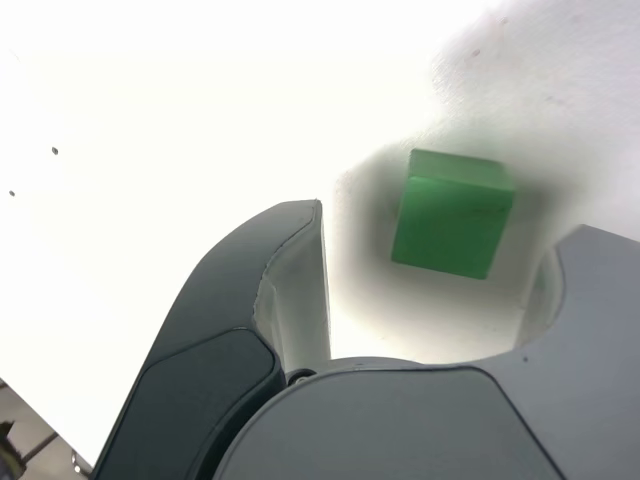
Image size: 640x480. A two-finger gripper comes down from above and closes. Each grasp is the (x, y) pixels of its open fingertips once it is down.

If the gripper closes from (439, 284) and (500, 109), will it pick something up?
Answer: Yes

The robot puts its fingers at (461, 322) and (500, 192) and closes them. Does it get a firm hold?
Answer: No

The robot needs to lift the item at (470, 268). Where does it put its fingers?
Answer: [[378, 193], [517, 212]]

